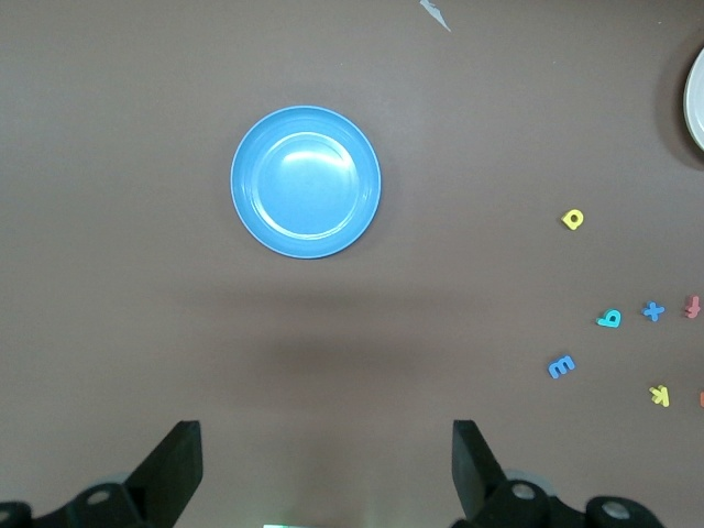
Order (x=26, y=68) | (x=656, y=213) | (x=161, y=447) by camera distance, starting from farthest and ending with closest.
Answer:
(x=656, y=213)
(x=26, y=68)
(x=161, y=447)

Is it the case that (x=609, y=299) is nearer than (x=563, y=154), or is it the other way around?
(x=563, y=154)

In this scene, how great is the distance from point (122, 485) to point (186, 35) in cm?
58.2

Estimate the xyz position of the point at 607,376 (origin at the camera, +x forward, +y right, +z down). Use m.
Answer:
(0.640, 0.382, 0.163)

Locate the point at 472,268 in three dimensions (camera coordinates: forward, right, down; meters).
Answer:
(0.606, 0.166, 0.000)

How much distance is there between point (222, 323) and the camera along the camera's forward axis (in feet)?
2.00

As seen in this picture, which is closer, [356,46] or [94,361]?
[356,46]

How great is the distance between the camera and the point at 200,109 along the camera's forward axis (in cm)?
55.8

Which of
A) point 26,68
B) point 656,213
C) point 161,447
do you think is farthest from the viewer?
point 656,213

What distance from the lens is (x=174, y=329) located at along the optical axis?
1.999 feet

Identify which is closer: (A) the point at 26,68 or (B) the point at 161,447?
(B) the point at 161,447

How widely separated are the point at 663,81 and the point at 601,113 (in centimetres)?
9.1

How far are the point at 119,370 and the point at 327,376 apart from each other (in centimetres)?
30.4

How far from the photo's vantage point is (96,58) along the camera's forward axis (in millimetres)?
545

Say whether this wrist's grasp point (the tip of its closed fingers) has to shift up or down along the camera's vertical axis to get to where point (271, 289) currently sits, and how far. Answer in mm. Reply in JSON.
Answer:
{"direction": "up", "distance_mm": 33}

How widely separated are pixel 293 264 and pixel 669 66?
0.57m

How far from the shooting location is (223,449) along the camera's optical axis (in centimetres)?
64.3

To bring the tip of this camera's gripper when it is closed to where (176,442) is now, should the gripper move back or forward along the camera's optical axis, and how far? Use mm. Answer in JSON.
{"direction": "back", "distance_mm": 33}

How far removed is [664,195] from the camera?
23.37 inches

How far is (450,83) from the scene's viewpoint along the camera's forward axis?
56.0 centimetres

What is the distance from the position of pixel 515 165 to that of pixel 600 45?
186 millimetres

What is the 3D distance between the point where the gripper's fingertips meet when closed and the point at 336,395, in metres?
0.48

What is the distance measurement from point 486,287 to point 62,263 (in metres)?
0.60

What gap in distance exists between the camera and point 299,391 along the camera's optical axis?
24.78 inches

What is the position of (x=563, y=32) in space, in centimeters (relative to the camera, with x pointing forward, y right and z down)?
(55.2, 27.2, -30.9)

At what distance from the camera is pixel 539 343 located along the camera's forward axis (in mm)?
627

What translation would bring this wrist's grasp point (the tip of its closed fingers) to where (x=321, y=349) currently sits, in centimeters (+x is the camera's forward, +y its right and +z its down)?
(45.6, -3.9, 5.5)
